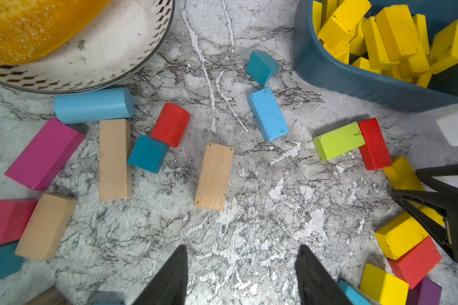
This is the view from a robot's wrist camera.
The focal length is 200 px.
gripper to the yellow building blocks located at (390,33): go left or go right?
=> right
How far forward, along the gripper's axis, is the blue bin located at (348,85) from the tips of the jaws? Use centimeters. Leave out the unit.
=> 17.4
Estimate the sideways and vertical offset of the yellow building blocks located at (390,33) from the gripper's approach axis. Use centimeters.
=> 18.0 to the right and 9.1 up
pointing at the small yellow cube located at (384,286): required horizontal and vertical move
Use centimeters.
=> 14.9 to the right and 12.6 down
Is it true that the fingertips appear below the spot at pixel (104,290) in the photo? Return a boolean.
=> false
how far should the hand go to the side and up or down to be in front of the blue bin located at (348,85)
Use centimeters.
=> 12.9 to the right and 3.9 up
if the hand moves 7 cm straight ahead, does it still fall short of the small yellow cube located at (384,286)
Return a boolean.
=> false
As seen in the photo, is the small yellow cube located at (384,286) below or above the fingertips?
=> below
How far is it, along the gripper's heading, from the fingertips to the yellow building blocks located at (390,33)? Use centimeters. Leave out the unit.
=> 20.2
